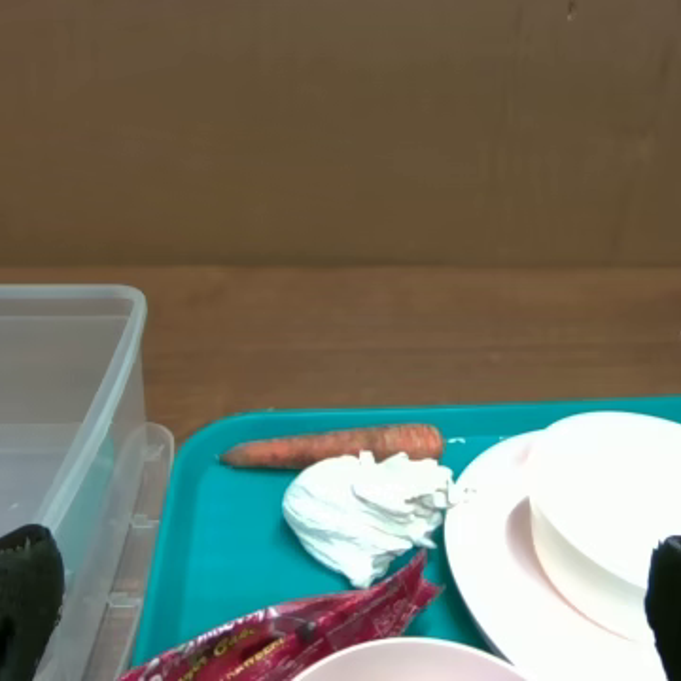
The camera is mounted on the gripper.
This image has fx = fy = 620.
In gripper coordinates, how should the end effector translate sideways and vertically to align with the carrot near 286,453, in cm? left 4.0 cm / down 13.8 cm
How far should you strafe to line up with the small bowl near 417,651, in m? right 0.021 m
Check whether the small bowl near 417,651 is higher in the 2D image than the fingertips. no
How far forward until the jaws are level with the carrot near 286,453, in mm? approximately 216 mm
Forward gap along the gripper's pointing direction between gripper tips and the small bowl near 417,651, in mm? approximately 73 mm
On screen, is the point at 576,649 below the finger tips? yes
